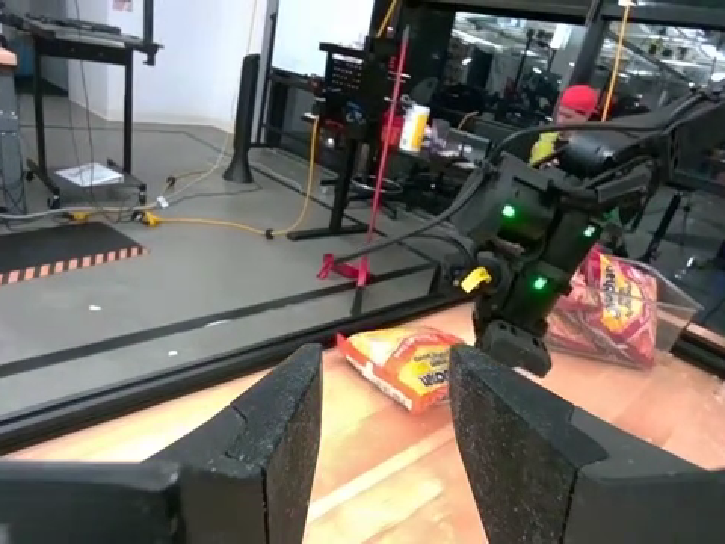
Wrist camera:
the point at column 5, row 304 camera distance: 1.77 metres
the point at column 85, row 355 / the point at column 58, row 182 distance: 1.49 metres
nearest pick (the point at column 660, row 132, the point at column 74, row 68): the point at column 660, row 132
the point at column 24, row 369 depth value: 1.49 metres
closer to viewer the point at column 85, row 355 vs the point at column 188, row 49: the point at column 85, row 355
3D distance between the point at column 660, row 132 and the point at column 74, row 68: 4.10 metres
